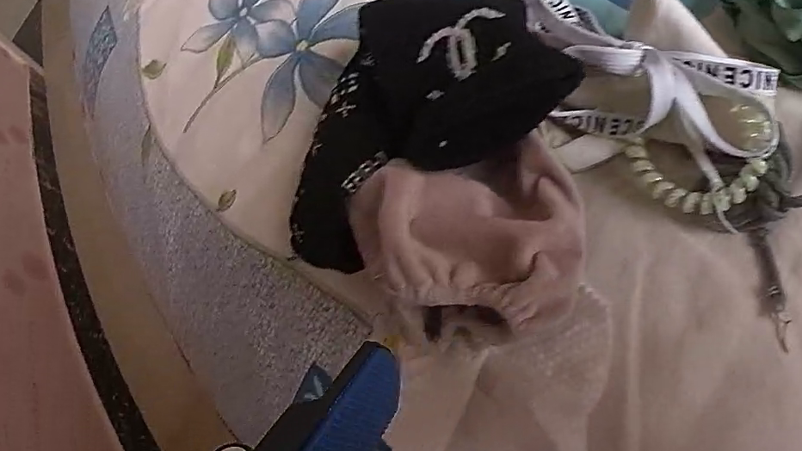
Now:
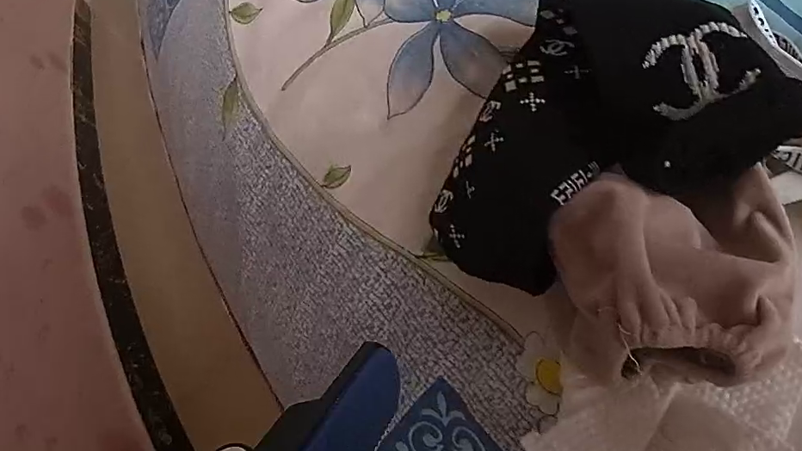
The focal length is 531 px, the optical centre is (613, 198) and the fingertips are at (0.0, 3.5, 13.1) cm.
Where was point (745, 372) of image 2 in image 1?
[515, 325]
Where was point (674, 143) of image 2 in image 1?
[429, 122]
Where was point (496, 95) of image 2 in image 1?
[326, 108]
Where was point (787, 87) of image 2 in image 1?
[534, 54]
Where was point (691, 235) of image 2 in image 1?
[478, 206]
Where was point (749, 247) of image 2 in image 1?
[536, 210]
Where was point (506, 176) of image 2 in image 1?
[327, 177]
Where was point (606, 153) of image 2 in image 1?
[393, 143]
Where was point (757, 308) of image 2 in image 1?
[531, 265]
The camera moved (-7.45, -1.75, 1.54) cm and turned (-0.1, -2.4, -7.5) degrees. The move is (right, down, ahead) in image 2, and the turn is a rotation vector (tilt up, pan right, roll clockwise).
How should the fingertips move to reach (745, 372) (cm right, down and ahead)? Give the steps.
Match in image 1: (515, 325)
Lens distortion: small
Without the rotation = (515, 325) rotated by (0.1, 2.4, 7.5) degrees = (522, 311)
Disparity in x = 522 - 745 = -223 px
Pixels from centre = 522 - 613 = -91 px
Depth = (focal length × move right - pixels from centre × move ahead) / disparity = (531 × (-7.45) - (-91) × 1.54) / (-223) = (-3955.95 - (-140.14)) / (-223) = -3815.81 / (-223) = 17.1 cm
Right of the camera ≈ 4.5 cm
Down from the camera ≈ 5.9 cm
From the fingertips = (right, down, depth) - fingertips = (4.5, 5.9, 17.1) - (0.0, 3.5, 13.1) = (4.5, 2.4, 4.0) cm
Between the fingers? no
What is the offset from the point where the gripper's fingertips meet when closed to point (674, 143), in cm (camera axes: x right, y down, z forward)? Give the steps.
Match in image 1: (429, 122)
Lens distortion: small
Without the rotation = (429, 122) rotated by (0.1, 2.4, 7.5) degrees = (465, 100)
Disparity in x = 465 - 674 = -209 px
Pixels from centre = 465 - 613 = -148 px
Depth = (focal length × move right - pixels from centre × move ahead) / disparity = (531 × (-7.45) - (-148) × 1.54) / (-209) = (-3955.95 - (-227.92)) / (-209) = -3728.03 / (-209) = 17.8 cm
Right of the camera = (x - centre x) × depth / focal length = (674 - 613) × 17.8 / 531 = 2.0 cm
Down from the camera = (y - centre y) × depth / focal length = (143 - 198) × 17.8 / 531 = -1.8 cm
From the fingertips = (right, down, depth) - fingertips = (2.0, -1.8, 17.8) - (0.0, 3.5, 13.1) = (2.0, -5.3, 4.7) cm
Between the fingers? no
